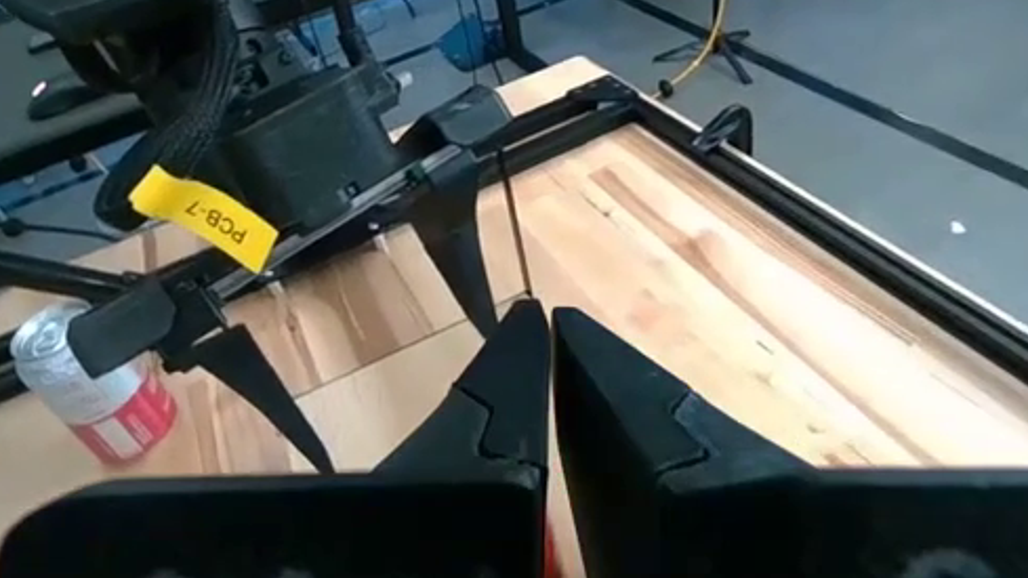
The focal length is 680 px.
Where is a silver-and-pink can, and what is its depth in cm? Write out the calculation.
Location: (118, 410)
Opposite edges: (34, 318), (156, 440)
Size in the image = √((156 - 34)² + (440 - 318)²) = 173 px
Physical size ≈ 12.5 cm
Depth = focal length × physical size / size in the image = 680 × 12.5 / 173 = 49.1 cm
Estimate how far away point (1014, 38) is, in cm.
236.5
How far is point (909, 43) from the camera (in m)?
2.481
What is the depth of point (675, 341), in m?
0.516
